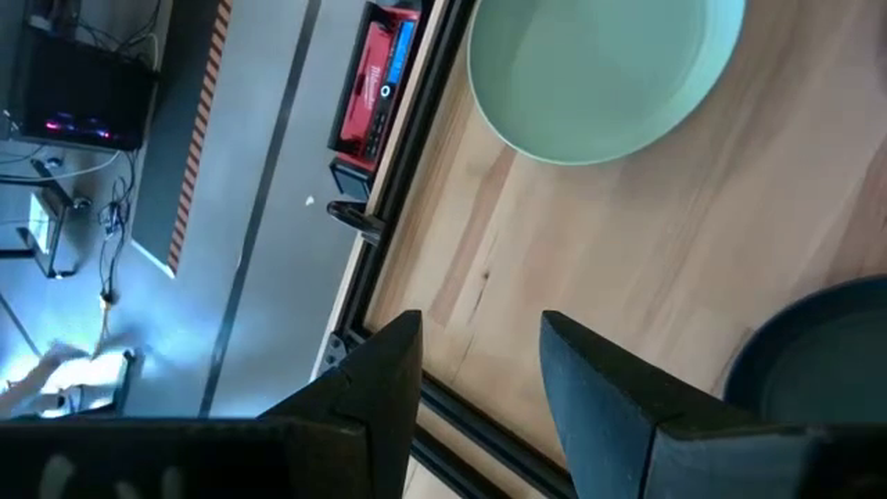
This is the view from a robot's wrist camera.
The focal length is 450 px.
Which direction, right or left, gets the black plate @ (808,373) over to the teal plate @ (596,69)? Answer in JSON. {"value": "left"}
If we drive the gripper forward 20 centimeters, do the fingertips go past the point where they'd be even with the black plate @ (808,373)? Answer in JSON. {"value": true}
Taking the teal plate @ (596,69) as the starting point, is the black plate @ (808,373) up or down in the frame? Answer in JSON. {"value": "down"}
